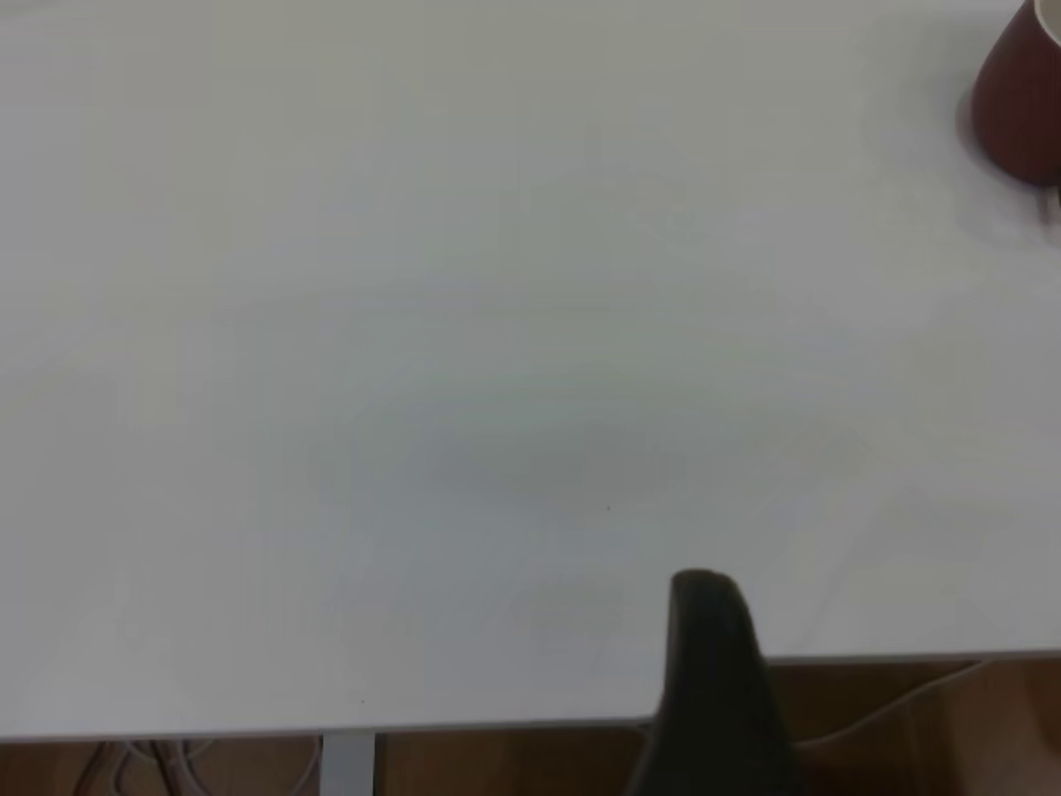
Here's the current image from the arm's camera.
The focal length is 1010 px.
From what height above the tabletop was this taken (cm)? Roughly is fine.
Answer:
46
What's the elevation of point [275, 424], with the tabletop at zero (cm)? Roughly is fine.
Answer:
0
